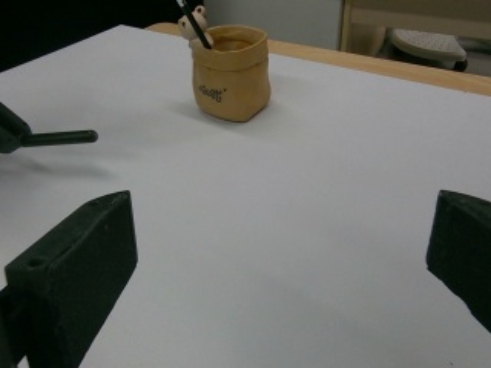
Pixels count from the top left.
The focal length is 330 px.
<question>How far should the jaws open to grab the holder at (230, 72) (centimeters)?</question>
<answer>Around 7.8cm</answer>
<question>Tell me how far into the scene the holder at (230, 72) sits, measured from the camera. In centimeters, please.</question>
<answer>Around 31.7cm</answer>
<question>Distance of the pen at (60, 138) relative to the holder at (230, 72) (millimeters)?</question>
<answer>Around 166mm</answer>
